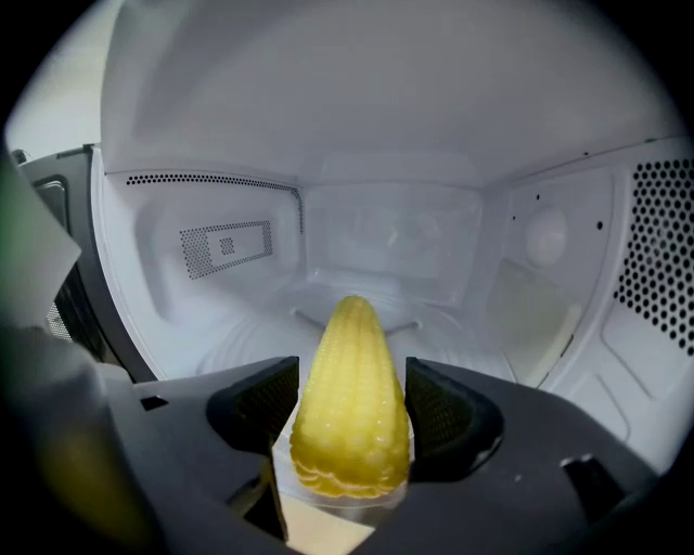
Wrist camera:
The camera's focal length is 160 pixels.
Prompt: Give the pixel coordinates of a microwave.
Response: <380, 164>

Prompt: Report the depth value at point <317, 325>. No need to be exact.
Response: 18 centimeters, roughly.

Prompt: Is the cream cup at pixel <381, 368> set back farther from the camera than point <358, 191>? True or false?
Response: No cream cup in view, so I can't say.

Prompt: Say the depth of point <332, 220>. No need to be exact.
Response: Somewhere near 26 centimeters.

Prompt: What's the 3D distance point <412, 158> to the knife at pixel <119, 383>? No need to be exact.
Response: I don't see a knife.

